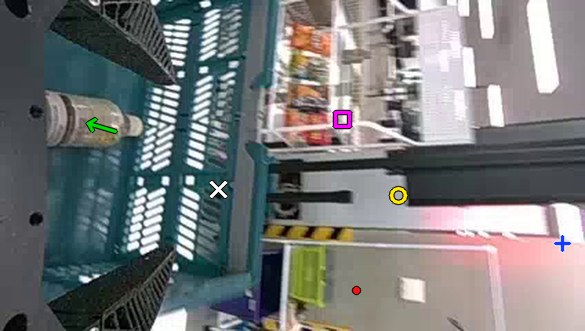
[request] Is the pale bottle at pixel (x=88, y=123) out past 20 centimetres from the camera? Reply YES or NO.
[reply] YES.
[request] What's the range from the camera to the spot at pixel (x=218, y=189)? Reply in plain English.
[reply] In camera coordinates, the spot at pixel (x=218, y=189) has a depth of 40 centimetres.
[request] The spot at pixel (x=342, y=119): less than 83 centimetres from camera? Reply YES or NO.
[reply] NO.
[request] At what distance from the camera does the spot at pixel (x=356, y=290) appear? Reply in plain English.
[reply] The spot at pixel (x=356, y=290) appears at a camera distance of 195 centimetres.
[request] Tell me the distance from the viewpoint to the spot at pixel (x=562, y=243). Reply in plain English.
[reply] The z-distance from the camera to the spot at pixel (x=562, y=243) is 160 centimetres.
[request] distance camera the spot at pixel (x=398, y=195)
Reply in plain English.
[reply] The spot at pixel (x=398, y=195) sits 199 centimetres from the camera.
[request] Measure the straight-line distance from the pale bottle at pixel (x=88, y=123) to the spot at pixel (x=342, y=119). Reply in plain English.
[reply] The straight-line distance between the pale bottle at pixel (x=88, y=123) and the spot at pixel (x=342, y=119) is 116 centimetres.
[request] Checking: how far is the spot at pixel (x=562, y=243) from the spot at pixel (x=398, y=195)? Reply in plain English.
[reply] The distance separating the spot at pixel (x=562, y=243) and the spot at pixel (x=398, y=195) is roughly 88 centimetres.
